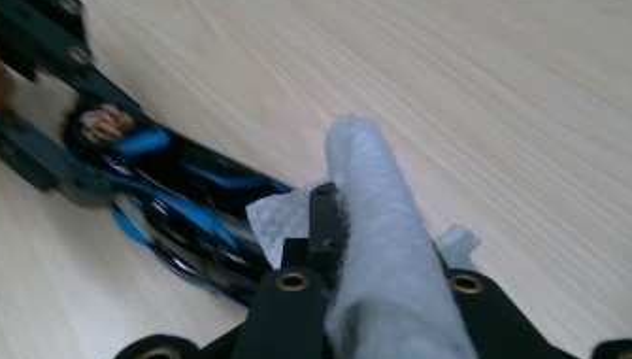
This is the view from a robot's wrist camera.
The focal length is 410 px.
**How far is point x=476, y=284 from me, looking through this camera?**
Point x=476, y=284 sits about 2.8 in away.

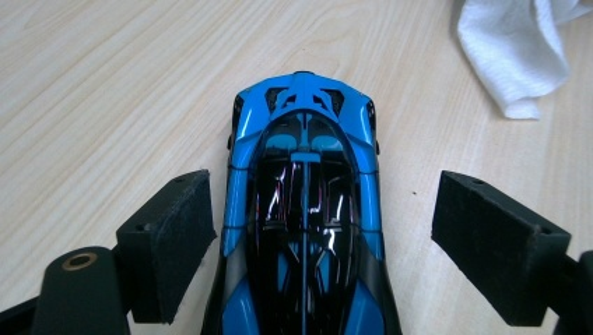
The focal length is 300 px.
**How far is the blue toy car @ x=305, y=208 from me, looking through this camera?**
The blue toy car @ x=305, y=208 sits about 4.3 in away.

